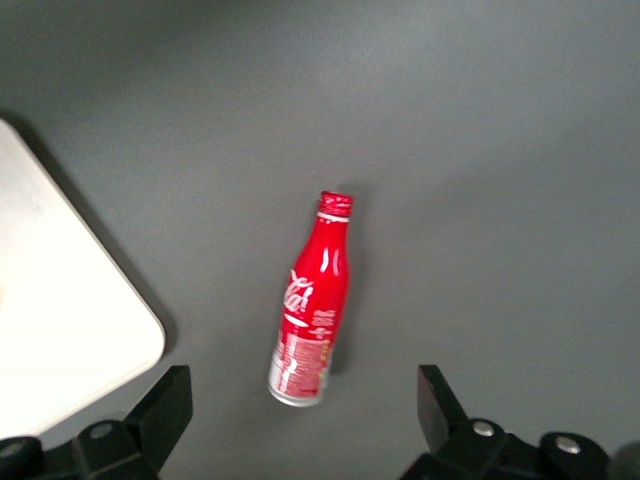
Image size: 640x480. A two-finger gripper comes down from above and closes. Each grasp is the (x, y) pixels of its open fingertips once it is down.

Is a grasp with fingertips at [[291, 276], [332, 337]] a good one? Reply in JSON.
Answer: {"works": false, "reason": "too_narrow"}

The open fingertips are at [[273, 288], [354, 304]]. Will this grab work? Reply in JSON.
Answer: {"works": true}

